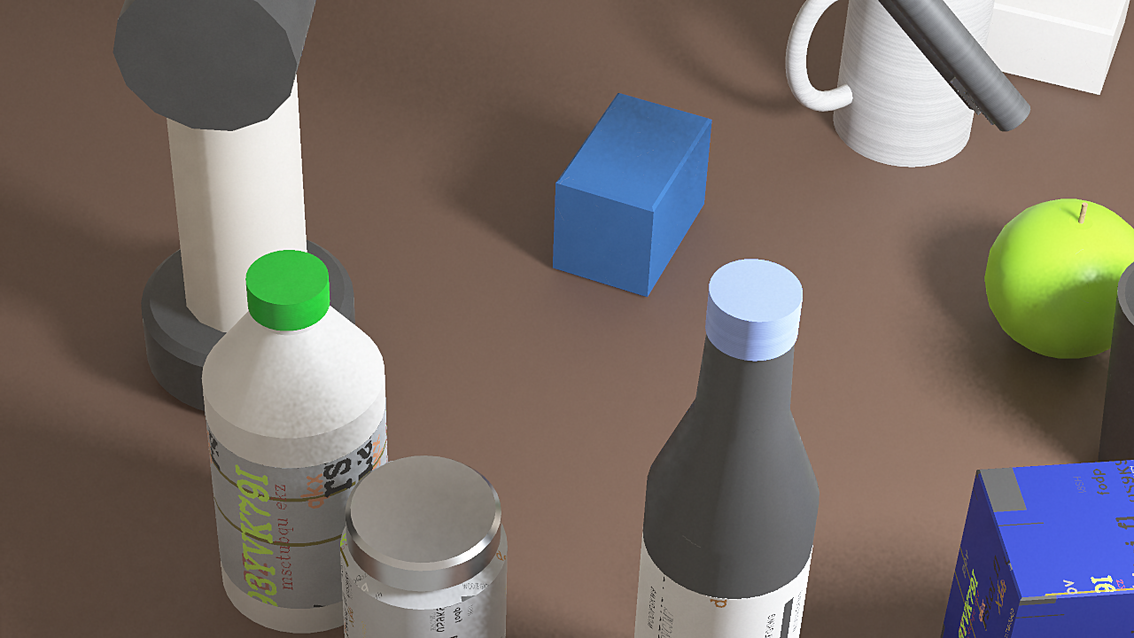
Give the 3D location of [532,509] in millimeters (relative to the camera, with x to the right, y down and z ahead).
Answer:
(-14, 80, 991)

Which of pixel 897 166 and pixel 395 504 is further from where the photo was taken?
pixel 897 166

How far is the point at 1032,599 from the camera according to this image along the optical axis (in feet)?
2.650

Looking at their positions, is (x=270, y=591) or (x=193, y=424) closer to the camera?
(x=270, y=591)

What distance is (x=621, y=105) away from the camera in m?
1.109

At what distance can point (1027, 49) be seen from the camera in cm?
121.1

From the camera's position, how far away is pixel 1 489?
99.0 cm

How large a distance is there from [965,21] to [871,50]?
4.8 cm

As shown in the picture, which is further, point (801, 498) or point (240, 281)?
point (240, 281)

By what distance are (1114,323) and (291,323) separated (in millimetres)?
344

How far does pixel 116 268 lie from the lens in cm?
109.5

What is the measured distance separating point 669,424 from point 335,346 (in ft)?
0.697

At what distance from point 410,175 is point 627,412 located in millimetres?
190

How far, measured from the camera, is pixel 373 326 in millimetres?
1071

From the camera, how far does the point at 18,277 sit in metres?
1.088

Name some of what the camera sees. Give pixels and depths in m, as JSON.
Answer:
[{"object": "bottle", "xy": [290, 442], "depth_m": 0.865}, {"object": "jar", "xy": [423, 553], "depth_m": 0.830}]

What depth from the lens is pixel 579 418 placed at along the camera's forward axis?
1032mm

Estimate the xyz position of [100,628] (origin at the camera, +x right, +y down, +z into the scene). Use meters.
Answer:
(-0.186, 0.123, 0.937)
